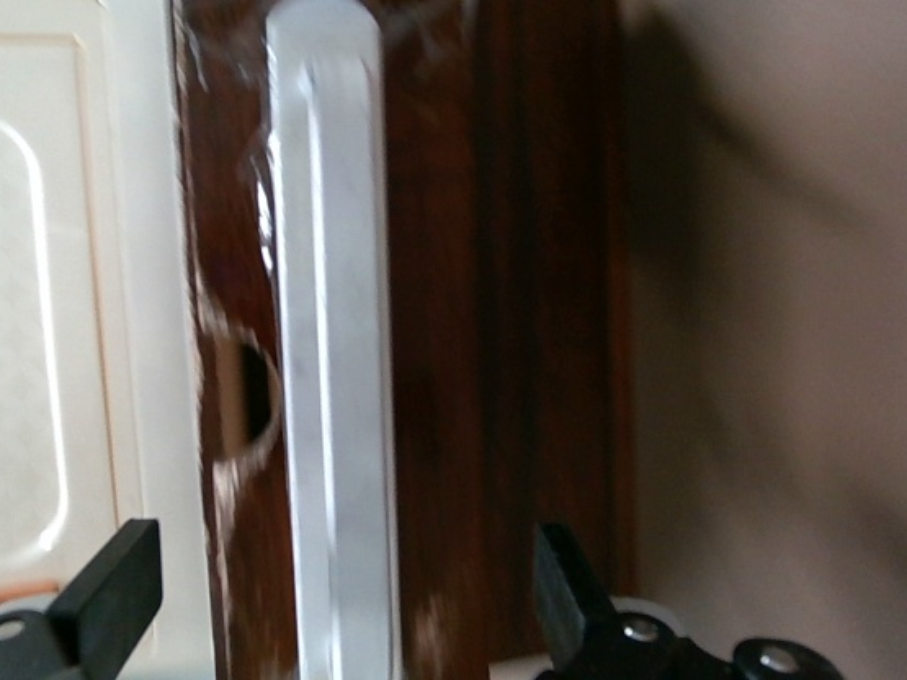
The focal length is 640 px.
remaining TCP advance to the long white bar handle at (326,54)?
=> 6 mm
